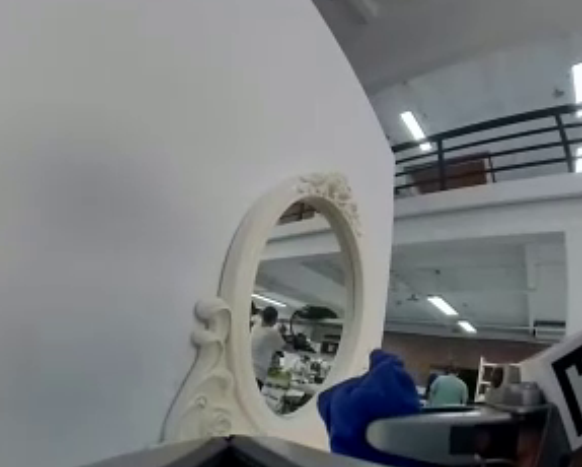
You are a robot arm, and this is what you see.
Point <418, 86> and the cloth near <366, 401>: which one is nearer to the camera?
cloth near <366, 401>
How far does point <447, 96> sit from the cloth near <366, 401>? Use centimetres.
551.7
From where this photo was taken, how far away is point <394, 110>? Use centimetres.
508.1
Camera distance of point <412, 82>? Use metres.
4.617
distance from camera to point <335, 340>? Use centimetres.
91.1
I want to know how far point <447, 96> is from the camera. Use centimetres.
462.6
